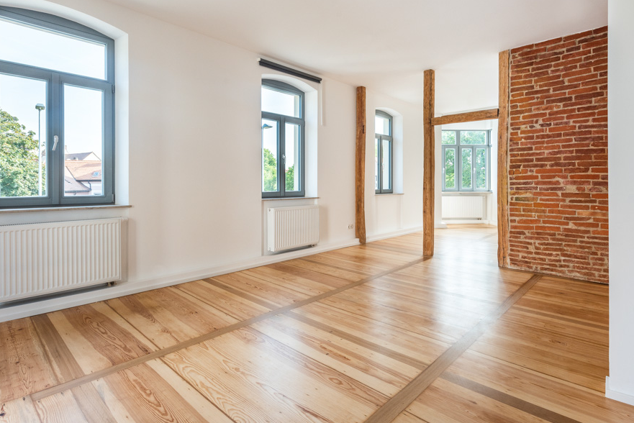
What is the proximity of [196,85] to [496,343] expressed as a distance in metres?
3.92

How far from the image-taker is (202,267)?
13.8 ft

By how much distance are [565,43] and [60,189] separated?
5.72m

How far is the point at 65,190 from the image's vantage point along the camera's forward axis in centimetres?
336

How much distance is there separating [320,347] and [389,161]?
18.5ft

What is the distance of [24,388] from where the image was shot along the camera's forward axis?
2020mm

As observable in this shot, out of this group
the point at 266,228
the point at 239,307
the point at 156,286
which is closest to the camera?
the point at 239,307

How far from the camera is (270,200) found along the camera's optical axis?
4945 millimetres

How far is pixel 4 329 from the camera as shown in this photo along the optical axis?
111 inches

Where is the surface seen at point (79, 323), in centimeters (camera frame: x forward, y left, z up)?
(290, 190, -88)

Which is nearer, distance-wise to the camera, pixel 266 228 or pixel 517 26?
pixel 517 26

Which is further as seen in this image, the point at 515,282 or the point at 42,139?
the point at 515,282

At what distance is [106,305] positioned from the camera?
3317 millimetres

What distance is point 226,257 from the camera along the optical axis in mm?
4428

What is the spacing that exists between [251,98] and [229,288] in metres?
2.44

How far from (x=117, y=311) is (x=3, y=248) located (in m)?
1.00

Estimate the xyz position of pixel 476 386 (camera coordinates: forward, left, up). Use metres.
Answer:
(1.93, -0.89, -0.96)

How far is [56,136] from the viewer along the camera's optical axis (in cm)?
325

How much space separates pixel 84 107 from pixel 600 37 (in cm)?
564

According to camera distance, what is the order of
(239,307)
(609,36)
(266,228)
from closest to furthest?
(609,36)
(239,307)
(266,228)

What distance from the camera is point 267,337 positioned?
8.52ft

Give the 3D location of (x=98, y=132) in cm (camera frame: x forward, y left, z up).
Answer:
(355, 225, 83)

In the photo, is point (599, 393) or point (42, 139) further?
point (42, 139)
